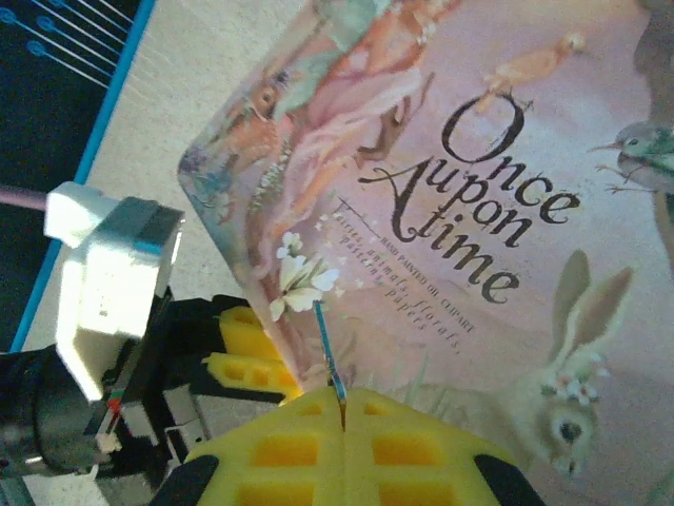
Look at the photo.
Question: The surface at <476, 443> to the surface at <155, 338>, how far in inches?
Answer: roughly 5.9 inches

Question: How much distance lies between the surface at <146, 455> and the surface at <221, 176>, point to point in inches?
Answer: roughly 5.3 inches

Question: the surface at <476, 443> or the surface at <375, 305> nearer to camera
Answer: the surface at <476, 443>

Question: Could you figure out which of the surface at <530, 193> and the surface at <146, 455> is farther away?
Answer: the surface at <146, 455>

